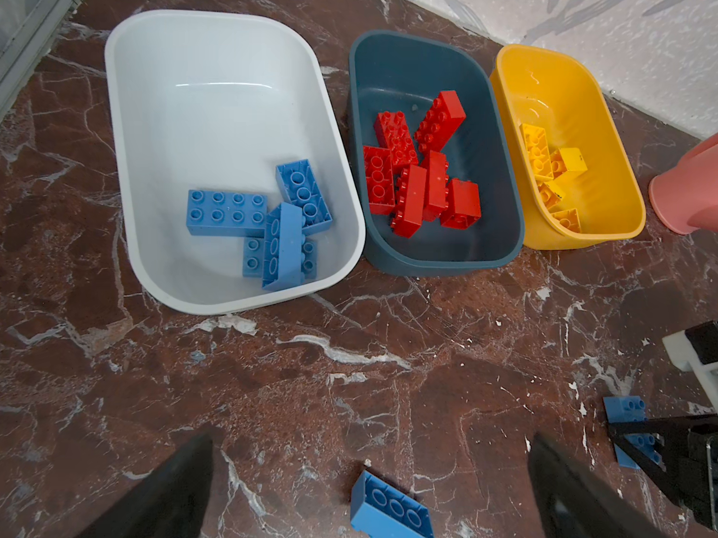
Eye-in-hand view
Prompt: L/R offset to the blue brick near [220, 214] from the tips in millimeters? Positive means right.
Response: -124

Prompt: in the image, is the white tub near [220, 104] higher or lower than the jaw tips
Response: higher

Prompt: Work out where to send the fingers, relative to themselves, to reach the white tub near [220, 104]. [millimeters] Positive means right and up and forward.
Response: -146, +82, +298

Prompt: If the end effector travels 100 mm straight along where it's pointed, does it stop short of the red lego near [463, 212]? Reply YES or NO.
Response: YES

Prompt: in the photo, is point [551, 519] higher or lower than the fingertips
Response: lower

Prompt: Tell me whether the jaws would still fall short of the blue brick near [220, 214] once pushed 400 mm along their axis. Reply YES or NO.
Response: NO

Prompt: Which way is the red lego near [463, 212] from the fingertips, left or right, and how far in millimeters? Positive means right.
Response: +102

